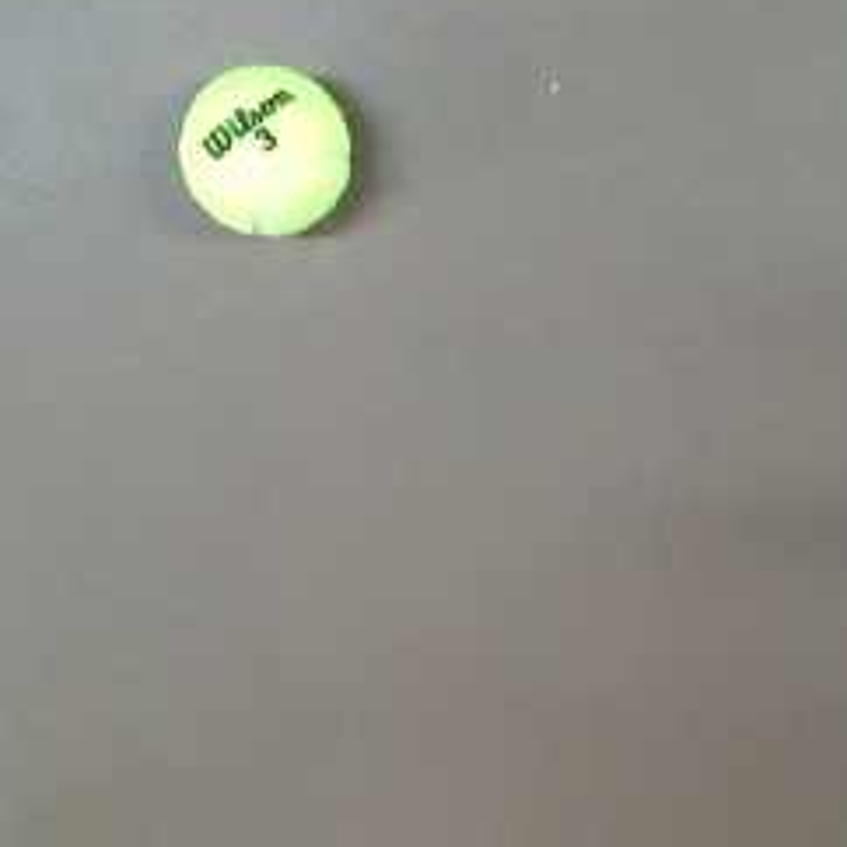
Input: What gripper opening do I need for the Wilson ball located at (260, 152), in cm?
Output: I'd say 7.0 cm.
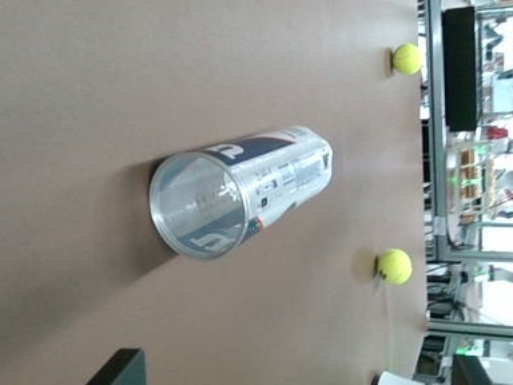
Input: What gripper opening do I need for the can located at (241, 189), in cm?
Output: I'd say 7.5 cm.
